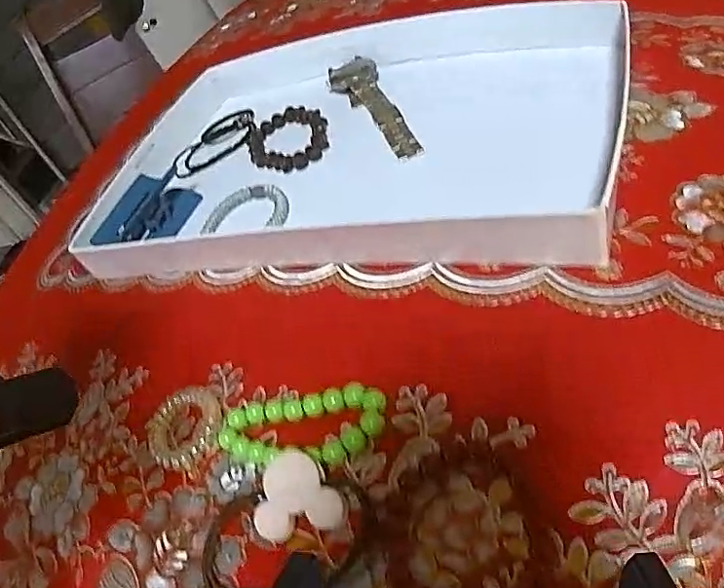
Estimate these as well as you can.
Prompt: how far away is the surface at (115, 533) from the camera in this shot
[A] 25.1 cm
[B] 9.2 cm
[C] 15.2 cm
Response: [A]

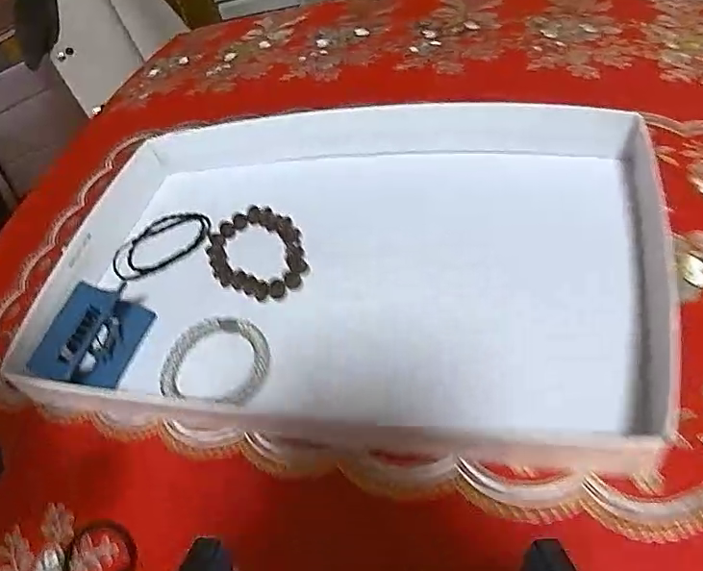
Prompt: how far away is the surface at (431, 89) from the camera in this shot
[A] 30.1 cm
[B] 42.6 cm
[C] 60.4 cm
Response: [B]

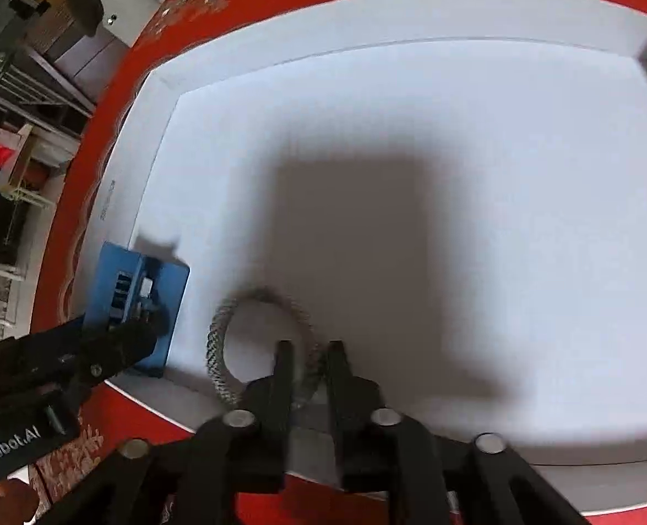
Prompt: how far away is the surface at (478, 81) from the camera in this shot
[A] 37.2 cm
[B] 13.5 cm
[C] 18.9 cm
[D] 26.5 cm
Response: [B]

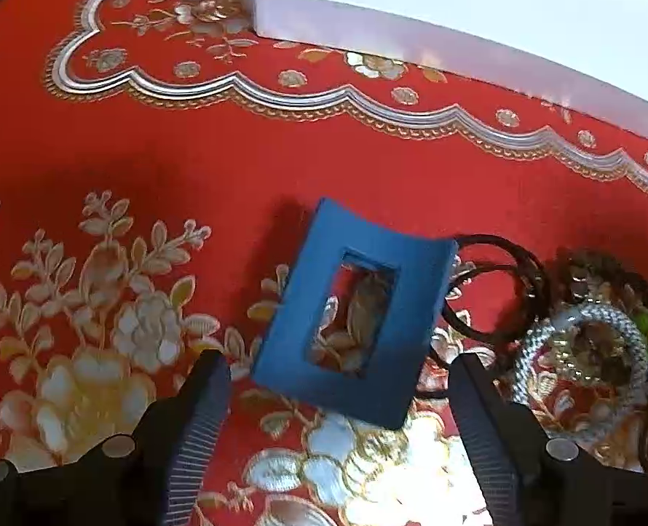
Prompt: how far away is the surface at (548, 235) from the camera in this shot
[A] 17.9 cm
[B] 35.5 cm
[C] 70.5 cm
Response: [A]

